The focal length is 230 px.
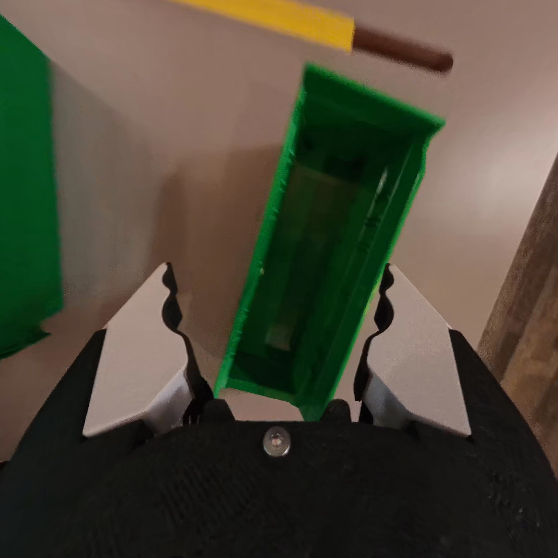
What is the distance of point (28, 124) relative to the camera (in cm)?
21.3

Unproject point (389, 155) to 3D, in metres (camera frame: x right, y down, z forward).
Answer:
(0.100, -0.113, 0.213)

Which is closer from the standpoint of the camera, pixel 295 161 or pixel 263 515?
pixel 263 515

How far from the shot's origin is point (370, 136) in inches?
8.06

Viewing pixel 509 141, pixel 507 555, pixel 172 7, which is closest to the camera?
pixel 507 555

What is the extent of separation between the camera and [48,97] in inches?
9.24

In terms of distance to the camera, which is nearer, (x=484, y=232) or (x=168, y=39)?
(x=168, y=39)

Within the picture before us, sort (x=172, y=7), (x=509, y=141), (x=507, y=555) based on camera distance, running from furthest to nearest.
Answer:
1. (x=509, y=141)
2. (x=172, y=7)
3. (x=507, y=555)

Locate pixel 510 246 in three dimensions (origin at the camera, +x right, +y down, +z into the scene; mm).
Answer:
(289, -41, 292)

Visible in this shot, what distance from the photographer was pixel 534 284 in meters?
1.045

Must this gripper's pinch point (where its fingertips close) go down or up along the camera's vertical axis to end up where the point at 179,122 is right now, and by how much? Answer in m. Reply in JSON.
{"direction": "up", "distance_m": 0.152}

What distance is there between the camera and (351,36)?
0.236 m

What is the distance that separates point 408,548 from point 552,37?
44.5 cm

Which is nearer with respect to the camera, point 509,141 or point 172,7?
point 172,7

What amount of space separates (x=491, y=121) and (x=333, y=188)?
18.7 centimetres

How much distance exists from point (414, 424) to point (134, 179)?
314 mm

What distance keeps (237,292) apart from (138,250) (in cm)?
12.5

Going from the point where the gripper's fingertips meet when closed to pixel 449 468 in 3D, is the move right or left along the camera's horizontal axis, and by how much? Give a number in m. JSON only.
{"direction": "right", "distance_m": 0.036}

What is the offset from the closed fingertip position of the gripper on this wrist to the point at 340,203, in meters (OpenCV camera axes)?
(0.071, -0.074, 0.117)

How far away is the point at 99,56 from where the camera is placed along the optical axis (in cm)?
23.1

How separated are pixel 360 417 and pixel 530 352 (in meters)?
1.343

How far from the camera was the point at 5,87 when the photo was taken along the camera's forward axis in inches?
7.45

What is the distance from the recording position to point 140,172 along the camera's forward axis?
0.257 metres

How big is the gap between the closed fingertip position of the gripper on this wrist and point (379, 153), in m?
0.161

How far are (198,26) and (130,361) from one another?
31.6cm

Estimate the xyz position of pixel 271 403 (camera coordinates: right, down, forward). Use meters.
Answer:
(-0.011, 0.174, 0.326)

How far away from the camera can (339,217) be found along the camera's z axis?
274mm
